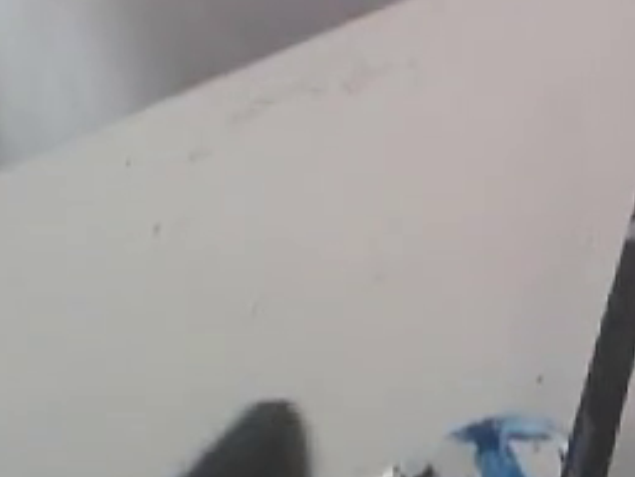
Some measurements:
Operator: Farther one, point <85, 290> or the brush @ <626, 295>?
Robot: Of point <85, 290> and the brush @ <626, 295>, the one farther from the camera is point <85, 290>.
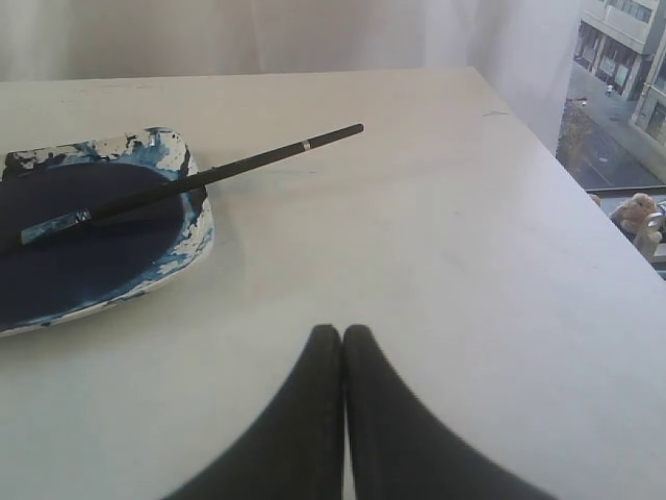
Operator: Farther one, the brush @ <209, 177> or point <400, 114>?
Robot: Of the brush @ <209, 177> and point <400, 114>, the one farther from the camera is point <400, 114>.
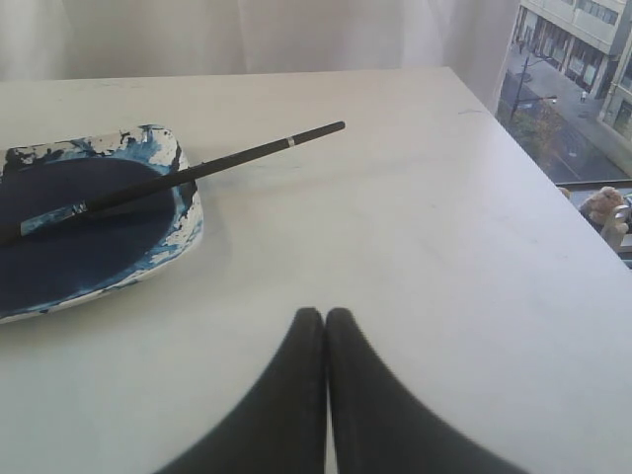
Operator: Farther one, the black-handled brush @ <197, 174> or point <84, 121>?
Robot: Of the black-handled brush @ <197, 174> and point <84, 121>, the one farther from the camera is point <84, 121>.
